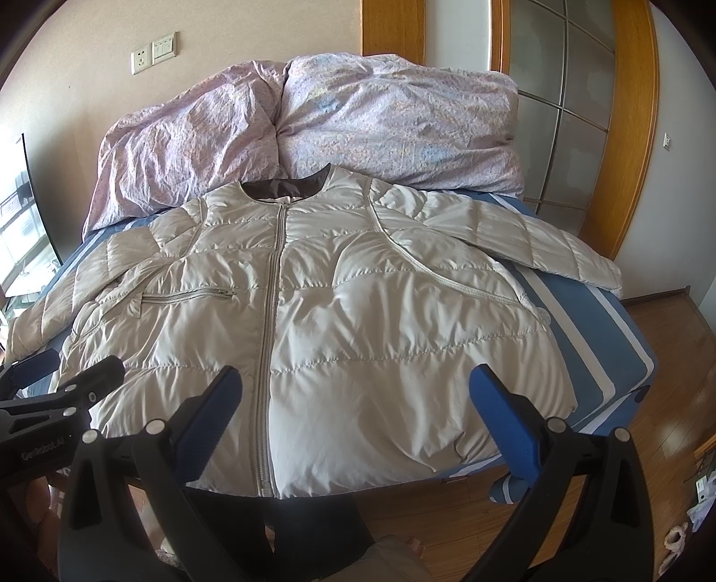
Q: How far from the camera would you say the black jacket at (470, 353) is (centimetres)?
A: I can't see the black jacket here.
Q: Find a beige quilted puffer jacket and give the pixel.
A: (349, 314)
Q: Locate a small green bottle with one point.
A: I don't see any small green bottle in this image.
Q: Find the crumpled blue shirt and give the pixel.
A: I don't see the crumpled blue shirt anywhere in the frame.
